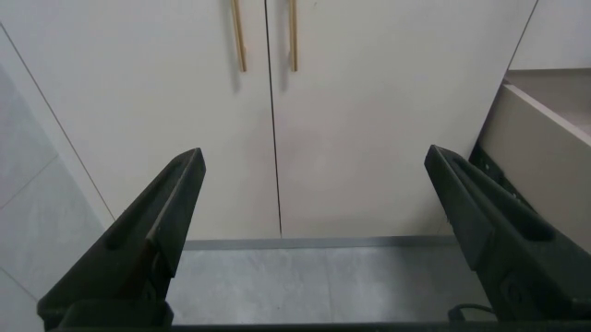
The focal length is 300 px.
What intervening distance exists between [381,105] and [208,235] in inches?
20.69

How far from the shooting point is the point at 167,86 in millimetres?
516

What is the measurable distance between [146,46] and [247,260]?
1.967ft

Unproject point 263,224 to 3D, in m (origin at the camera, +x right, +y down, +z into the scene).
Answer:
(-0.074, 0.136, 0.752)

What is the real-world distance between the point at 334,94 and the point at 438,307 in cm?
59.1

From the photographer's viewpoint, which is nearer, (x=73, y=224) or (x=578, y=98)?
(x=578, y=98)

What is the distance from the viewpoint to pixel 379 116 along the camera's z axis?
0.564 metres

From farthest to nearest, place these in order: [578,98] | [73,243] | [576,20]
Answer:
[73,243]
[578,98]
[576,20]

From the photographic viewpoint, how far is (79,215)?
2.186 ft

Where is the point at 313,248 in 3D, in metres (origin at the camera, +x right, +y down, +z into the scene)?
(0.059, 0.229, 0.879)

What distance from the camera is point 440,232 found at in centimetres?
78.4

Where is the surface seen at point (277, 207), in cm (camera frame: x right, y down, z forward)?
(-3.7, 8.7, 71.2)

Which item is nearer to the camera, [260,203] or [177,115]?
[177,115]

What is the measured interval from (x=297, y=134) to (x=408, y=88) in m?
0.217

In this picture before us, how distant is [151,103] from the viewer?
535mm

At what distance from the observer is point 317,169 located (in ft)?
2.105

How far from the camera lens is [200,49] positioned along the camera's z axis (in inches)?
18.82

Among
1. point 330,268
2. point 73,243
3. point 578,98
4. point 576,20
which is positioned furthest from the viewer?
point 330,268

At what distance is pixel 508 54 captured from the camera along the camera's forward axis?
0.496m

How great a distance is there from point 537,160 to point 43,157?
880 millimetres

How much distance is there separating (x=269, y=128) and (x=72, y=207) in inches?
18.34

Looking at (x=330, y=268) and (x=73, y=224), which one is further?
(x=330, y=268)

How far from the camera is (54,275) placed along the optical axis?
1.965 feet
